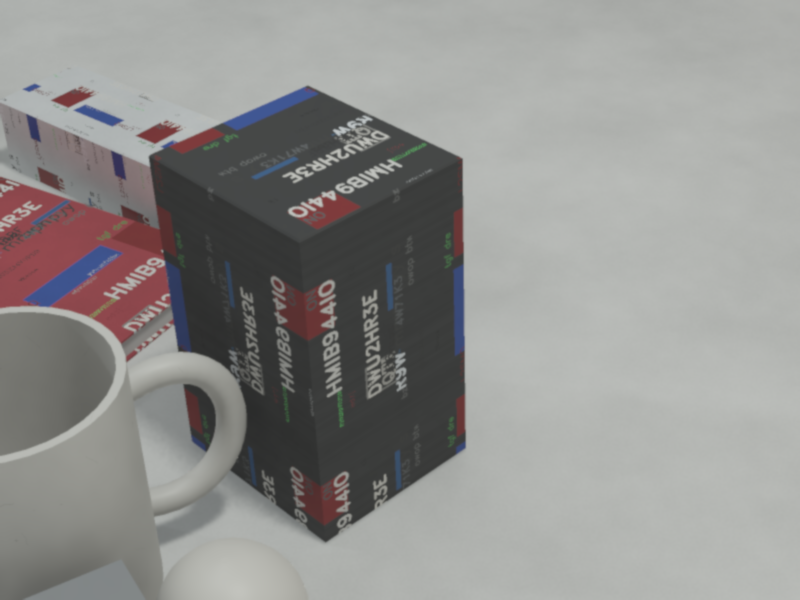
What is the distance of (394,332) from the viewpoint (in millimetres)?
470

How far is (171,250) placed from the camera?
0.483 metres

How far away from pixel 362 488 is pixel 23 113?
0.952 ft

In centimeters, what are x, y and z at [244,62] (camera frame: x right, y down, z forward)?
(-8.6, -13.1, 80.0)

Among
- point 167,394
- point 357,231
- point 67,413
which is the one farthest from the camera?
point 167,394

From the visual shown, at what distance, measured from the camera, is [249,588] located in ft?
1.361

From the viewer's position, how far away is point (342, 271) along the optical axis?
439mm

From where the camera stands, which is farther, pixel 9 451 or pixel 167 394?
pixel 167 394

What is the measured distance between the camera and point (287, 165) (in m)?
0.457

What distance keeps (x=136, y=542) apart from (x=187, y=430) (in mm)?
98

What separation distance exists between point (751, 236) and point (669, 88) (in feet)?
0.478

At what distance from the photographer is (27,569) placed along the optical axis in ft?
1.381

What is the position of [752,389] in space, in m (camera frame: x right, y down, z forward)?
(0.134, 0.034, 0.551)

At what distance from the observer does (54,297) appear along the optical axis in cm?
59.8

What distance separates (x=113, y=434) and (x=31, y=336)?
0.060 m

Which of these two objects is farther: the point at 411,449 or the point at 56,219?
the point at 56,219

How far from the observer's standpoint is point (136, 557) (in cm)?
45.0
